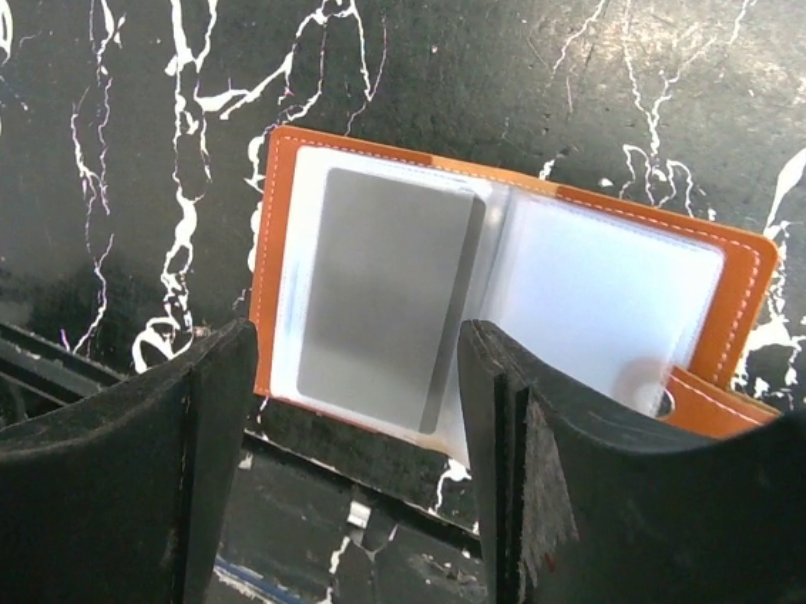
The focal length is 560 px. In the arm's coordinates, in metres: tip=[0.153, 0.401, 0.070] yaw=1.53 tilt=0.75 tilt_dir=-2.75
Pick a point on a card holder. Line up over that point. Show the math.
Card holder: pixel (390, 244)
Spot straight below the gripper: (405, 292)
Error right in the image: about -0.006 m
Error up in the image: about 0.016 m
Image right, in the arm's axes = (cos(yaw), sin(yaw)) = (cos(1.53), sin(1.53)) = (0.041, 0.999)
Image up, in the arm's axes = (-sin(yaw), cos(yaw)) = (-0.999, 0.041)
Move = error right * image right + error up * image up = -0.006 * (0.041, 0.999) + 0.016 * (-0.999, 0.041) = (-0.016, -0.005) m
Target = tip + move = (0.153, 0.401) + (-0.016, -0.005) = (0.137, 0.396) m
Length of the move = sqrt((-0.016)^2 + (-0.005)^2) = 0.017 m
Lined up already (within 0.02 m)? 0.017 < 0.02, so yes
